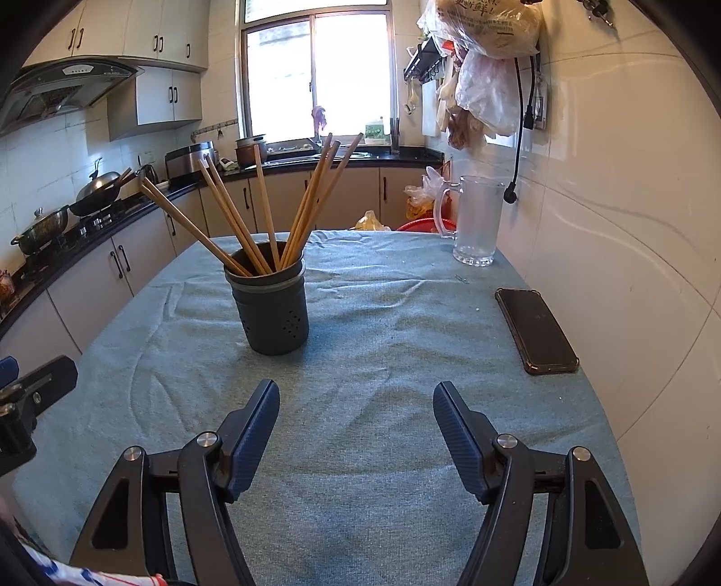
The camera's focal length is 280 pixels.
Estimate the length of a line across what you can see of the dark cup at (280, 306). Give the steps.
Physical size ≈ 7.1 cm
Edges: (239, 314), (306, 302)
Size in the image = sqrt((306 - 239)^2 + (314 - 302)^2) = 68 px
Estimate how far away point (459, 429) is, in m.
0.084
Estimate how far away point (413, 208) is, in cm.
121.9
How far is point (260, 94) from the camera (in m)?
1.535
